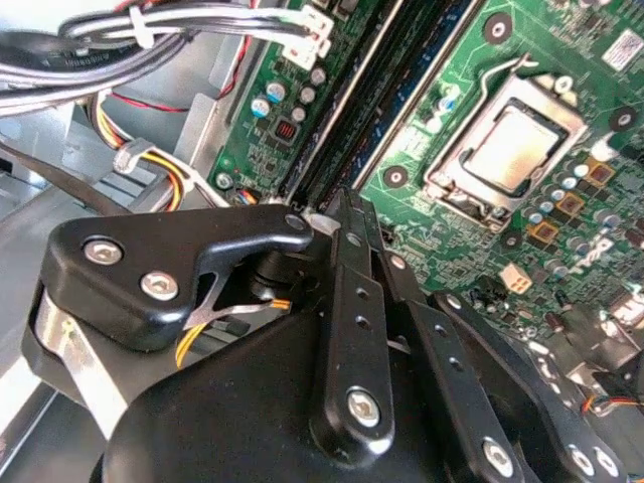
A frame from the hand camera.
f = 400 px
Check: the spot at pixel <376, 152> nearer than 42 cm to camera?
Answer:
Yes
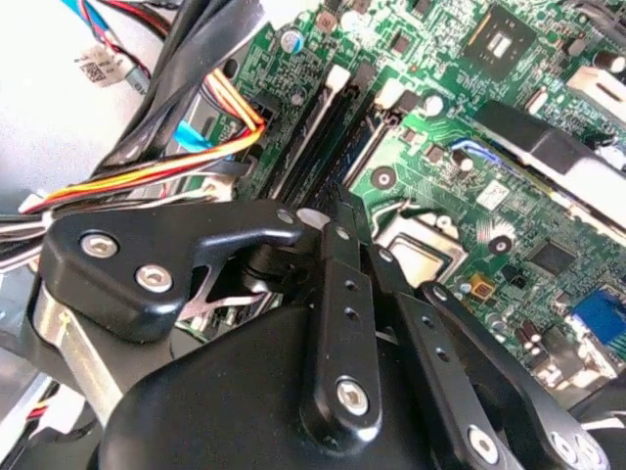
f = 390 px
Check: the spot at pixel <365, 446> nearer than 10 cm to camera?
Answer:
Yes
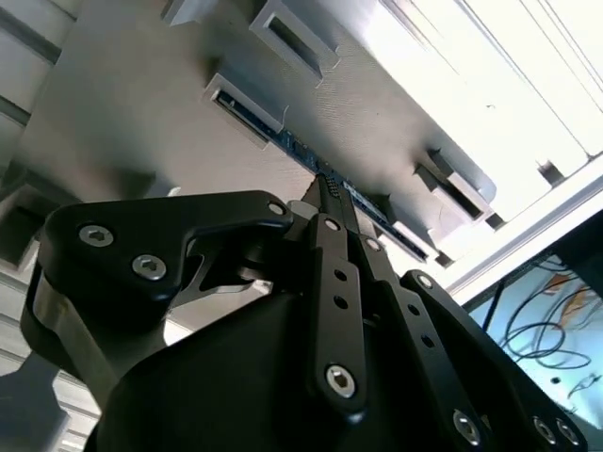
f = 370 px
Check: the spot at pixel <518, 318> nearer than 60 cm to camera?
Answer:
No
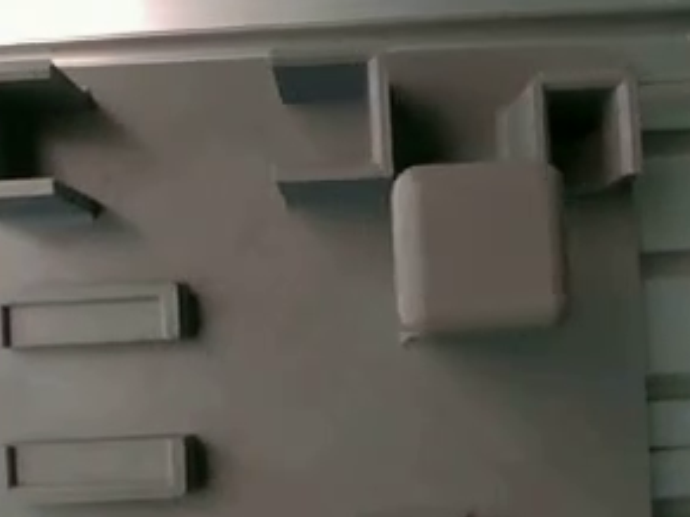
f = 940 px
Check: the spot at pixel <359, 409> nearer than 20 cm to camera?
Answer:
No
